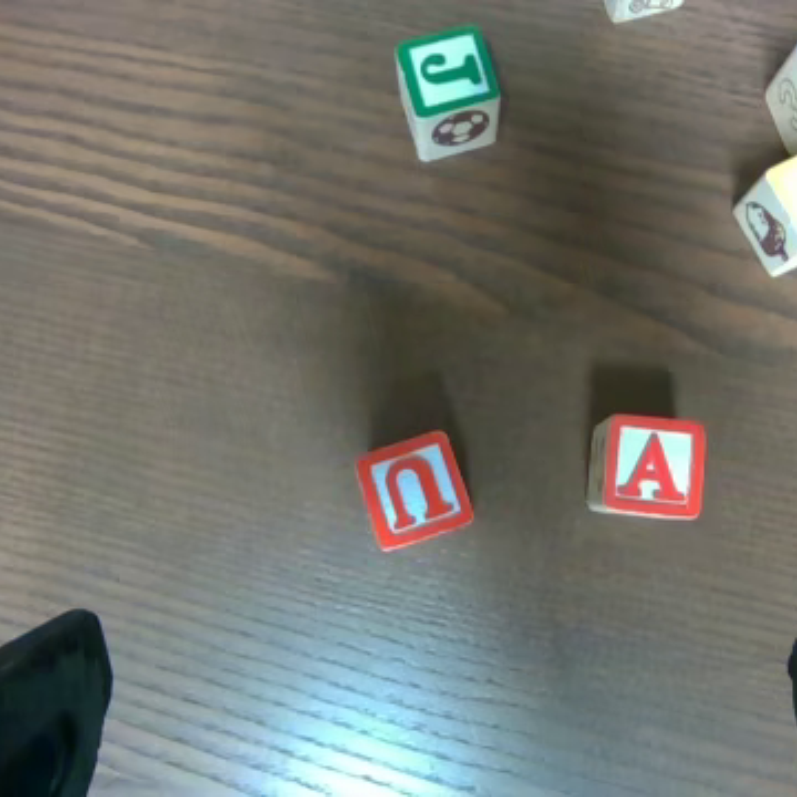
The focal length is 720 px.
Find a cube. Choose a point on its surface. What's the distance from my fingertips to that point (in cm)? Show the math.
Where the fingertips would meet: at (436, 654), depth ~ 9.5 cm
Cube: at (450, 91), depth ~ 24.4 cm
Ahead = object depth - fingertip depth = 24.4 - 9.5 = 14.9 cm
Right of the fingertips ~ 0.3 cm
Down from the fingertips ~ -13.8 cm
Straight-line distance = sqrt(ahead**2 + right**2 + down**2) = sqrt(14.9**2 + 0.3**2 + (-13.8)**2) = 20.3 cm
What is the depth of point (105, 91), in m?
0.281
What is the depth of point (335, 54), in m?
0.281
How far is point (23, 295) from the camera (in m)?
0.267
